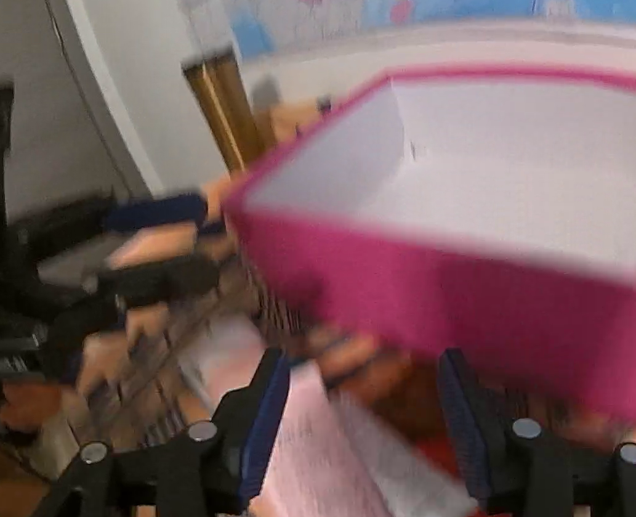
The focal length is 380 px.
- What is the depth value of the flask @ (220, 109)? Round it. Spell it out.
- Fifty-one centimetres
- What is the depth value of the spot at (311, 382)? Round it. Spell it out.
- Eighteen centimetres
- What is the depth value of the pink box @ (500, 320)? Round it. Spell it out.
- Fifteen centimetres
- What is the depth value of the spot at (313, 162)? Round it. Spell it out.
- Thirty-one centimetres
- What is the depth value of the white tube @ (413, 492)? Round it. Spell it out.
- Fourteen centimetres
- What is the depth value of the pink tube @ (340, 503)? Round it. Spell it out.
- Thirteen centimetres
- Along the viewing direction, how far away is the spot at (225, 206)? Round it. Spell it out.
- Twenty-five centimetres
